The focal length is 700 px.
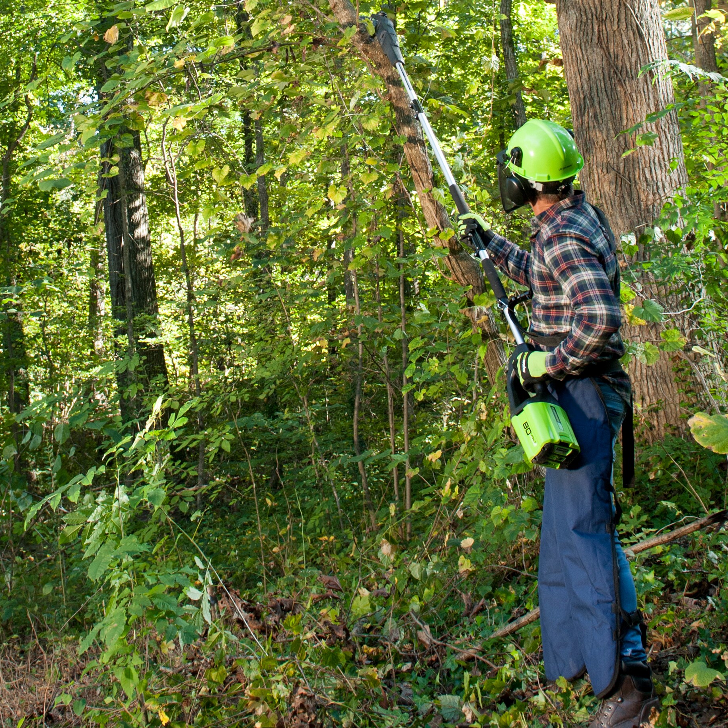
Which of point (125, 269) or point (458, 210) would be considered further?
point (125, 269)

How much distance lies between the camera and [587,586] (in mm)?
2812

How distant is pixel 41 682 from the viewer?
4306 millimetres

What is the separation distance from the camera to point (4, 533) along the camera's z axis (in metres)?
6.95

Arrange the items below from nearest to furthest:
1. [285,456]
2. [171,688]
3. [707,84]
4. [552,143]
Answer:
[552,143], [171,688], [707,84], [285,456]

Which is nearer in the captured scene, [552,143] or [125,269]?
[552,143]

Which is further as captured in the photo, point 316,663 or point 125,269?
point 125,269

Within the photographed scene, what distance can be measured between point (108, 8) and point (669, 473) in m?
7.56

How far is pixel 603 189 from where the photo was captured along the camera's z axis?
5482 mm

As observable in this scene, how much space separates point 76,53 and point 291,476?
5122mm

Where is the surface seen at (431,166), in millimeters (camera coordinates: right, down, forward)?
(420, -1231, 4408)

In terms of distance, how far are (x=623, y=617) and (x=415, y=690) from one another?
4.00ft

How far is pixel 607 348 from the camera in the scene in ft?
9.39

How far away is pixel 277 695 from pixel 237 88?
338 centimetres

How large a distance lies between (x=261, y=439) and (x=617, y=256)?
4.84 meters

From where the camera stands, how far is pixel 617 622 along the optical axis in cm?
272

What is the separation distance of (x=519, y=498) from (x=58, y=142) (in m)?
3.41

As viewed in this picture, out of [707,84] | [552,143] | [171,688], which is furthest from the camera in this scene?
[707,84]

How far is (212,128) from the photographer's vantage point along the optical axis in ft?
16.7

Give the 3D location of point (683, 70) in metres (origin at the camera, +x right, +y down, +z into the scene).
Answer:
(1.88, -1.73, 4.17)

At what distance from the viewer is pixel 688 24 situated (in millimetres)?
17442

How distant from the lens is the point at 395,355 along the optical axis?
696 centimetres

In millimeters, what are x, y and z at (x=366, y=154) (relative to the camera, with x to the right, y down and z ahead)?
(19, -1533, 5177)
